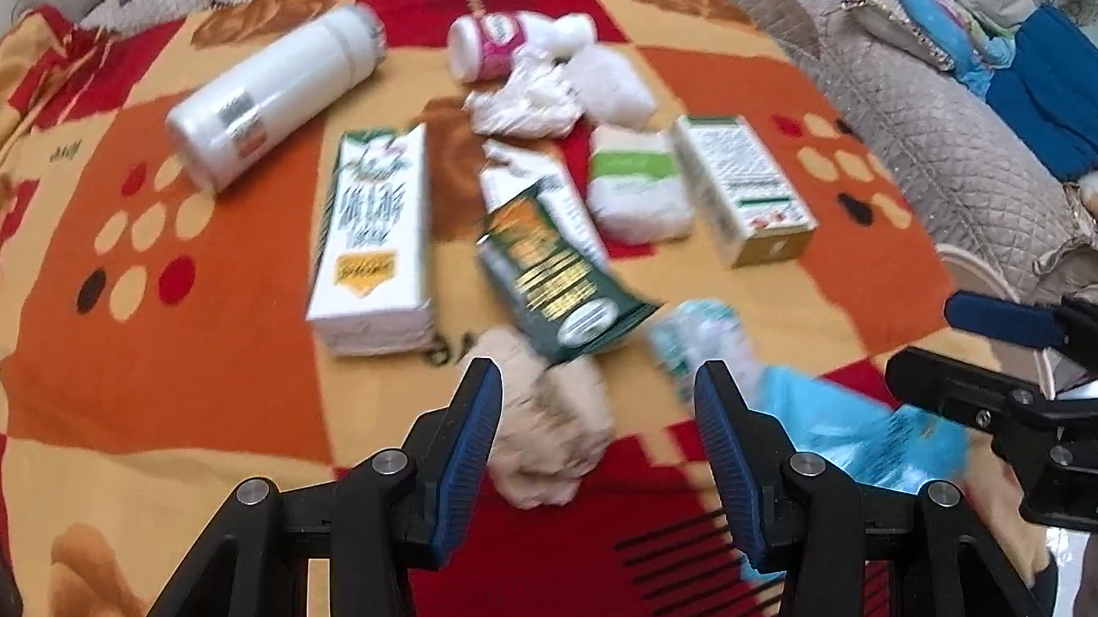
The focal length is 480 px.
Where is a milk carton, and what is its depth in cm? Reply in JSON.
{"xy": [374, 232], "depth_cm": 18.7}
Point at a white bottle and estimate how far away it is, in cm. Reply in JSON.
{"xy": [276, 108], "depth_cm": 23.5}
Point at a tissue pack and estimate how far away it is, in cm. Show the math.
Position in the image: (635, 186)
Edge pixels: (589, 183), (685, 188)
Span in the image = √((685 − 589)² + (188 − 183)²) = 96 px
True span ≈ 5.4 cm
Depth = focal length × true span ÷ span in the image = 480 × 5.4 ÷ 96 = 27.0 cm
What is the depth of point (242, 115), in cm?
21.4
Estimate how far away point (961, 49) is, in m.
0.82
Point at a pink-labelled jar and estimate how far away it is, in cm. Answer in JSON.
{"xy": [495, 45], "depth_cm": 30.2}
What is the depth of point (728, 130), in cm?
29.3
